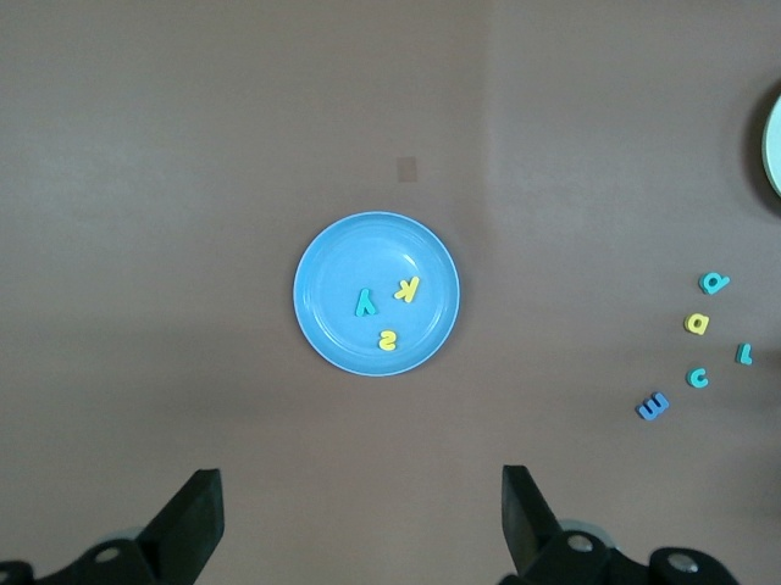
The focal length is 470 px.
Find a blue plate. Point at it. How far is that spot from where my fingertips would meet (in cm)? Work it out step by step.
Where the fingertips would meet: at (364, 476), depth: about 16.4 cm
Blue plate: at (372, 323), depth: about 58.9 cm
Ahead = object depth - fingertip depth = 58.9 - 16.4 = 42.5 cm
Right of the fingertips: about -1.6 cm
Down from the fingertips: about -3.0 cm
Straight-line distance = sqrt(ahead^2 + right^2 + down^2) = sqrt(42.5^2 + (-1.6)^2 + (-3.0)^2) = 42.6 cm
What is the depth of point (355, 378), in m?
0.60
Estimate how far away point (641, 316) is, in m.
0.60
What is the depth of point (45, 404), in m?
0.59
